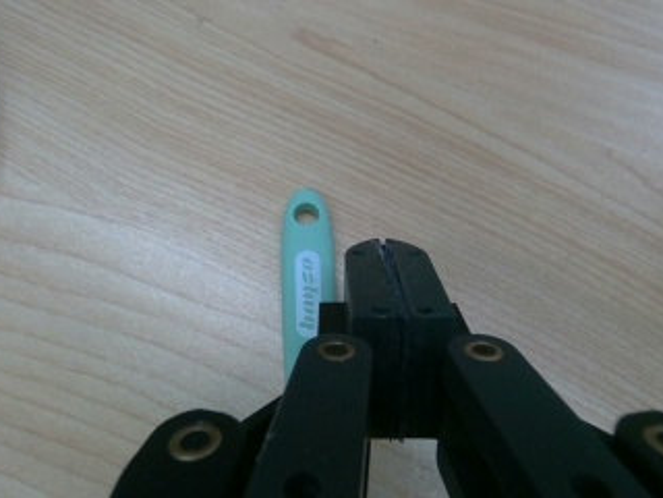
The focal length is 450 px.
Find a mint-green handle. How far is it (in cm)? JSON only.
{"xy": [307, 272], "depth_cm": 12.8}
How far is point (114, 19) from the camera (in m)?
0.165
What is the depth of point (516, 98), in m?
0.159
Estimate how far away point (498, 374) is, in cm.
6.6
